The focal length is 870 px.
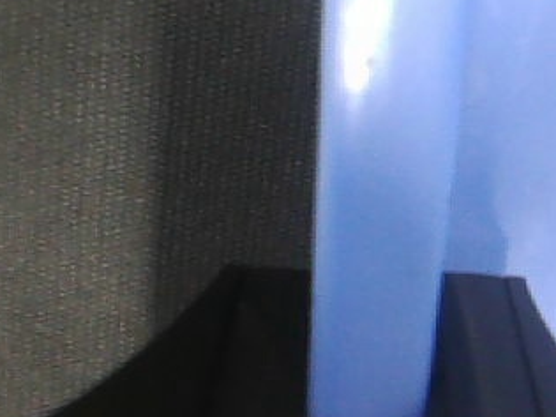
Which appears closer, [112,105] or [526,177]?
[526,177]

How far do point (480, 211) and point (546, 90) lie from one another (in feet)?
0.068

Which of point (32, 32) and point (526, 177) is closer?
point (526, 177)

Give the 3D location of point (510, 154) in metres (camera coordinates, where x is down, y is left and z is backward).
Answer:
(-0.008, -0.034, -0.124)

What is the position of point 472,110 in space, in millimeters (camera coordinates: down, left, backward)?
(-14, -29, -127)

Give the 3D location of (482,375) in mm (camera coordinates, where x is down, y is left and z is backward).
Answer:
(17, -20, -87)

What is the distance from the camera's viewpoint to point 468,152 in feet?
0.427

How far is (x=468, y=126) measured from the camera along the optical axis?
0.130 m

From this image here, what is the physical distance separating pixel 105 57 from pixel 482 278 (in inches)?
4.27

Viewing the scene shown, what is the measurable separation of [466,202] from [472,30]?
2.6cm

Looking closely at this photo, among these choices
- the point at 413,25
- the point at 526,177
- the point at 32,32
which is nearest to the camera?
the point at 413,25

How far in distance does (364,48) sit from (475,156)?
4.9 centimetres

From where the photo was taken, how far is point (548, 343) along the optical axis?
9.5cm

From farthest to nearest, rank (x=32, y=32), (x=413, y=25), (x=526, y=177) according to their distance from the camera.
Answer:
(x=32, y=32) → (x=526, y=177) → (x=413, y=25)

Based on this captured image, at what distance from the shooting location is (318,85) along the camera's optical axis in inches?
5.71

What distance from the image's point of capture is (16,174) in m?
0.198

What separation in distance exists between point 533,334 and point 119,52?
0.119 metres

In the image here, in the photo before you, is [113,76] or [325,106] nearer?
[325,106]

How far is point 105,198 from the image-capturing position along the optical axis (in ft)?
0.649

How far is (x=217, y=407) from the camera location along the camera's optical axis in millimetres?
82

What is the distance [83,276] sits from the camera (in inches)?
7.98

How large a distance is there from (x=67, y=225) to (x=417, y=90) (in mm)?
131

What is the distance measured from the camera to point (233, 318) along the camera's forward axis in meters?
0.097
